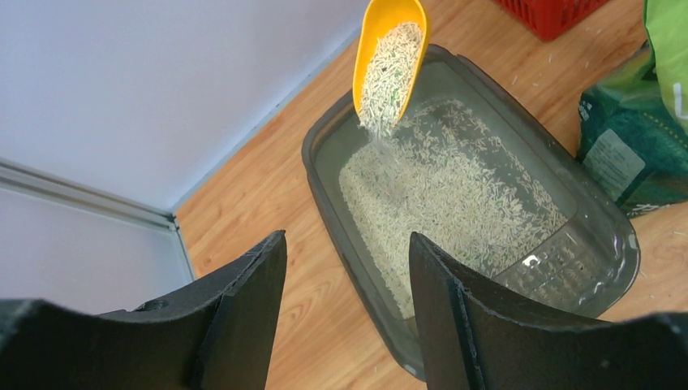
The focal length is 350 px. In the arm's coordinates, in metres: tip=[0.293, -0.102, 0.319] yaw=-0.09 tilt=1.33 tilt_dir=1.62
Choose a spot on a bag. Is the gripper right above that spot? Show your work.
Bag: pixel (631, 154)
Going straight down, the gripper lands at: (476, 308)
Offset right in the picture ≈ 0.159 m
Offset up in the picture ≈ 0.110 m
Picture right, in the arm's axes = (cos(yaw), sin(yaw)) = (cos(-0.09), sin(-0.09)) = (0.996, -0.090)
Picture up, in the arm's axes = (-sin(yaw), cos(yaw)) = (0.090, 0.996)
Move = offset right × picture right + offset up × picture up = 0.159 × (0.996, -0.090) + 0.110 × (0.090, 0.996) = (0.168, 0.095) m
Target = tip + move = (0.293, -0.102) + (0.168, 0.095) = (0.461, -0.007) m
Length of the move = √(0.168² + 0.095²) = 0.193 m
Lined up (within 0.02 m)? 0.193 ≥ 0.02, so no
